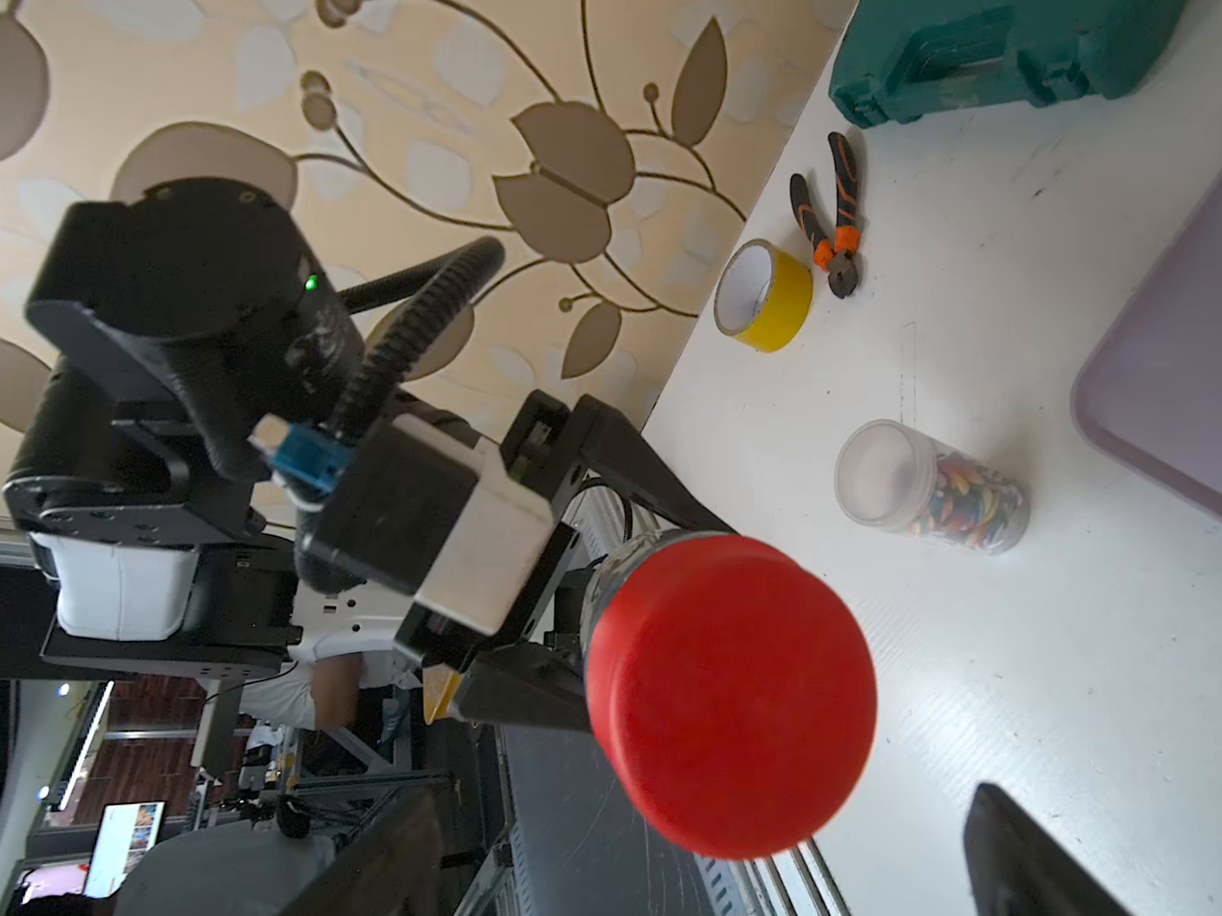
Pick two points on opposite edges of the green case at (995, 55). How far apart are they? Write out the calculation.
True size: about 23.2 cm
Edge pixels: (837, 55), (1158, 55)
Size in pixels = 1158 - 837 = 321 px
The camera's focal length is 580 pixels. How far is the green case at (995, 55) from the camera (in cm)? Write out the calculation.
Depth = focal length * true size / size in pixels = 580 * 23.2 / 321 = 41.9 cm
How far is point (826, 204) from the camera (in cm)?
55.9
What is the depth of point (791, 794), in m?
0.123
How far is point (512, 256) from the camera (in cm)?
66.3
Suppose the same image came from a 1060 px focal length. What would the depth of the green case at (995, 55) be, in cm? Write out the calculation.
Depth = focal length * true size / size in pixels = 1060 * 23.2 / 321 = 76.6 cm
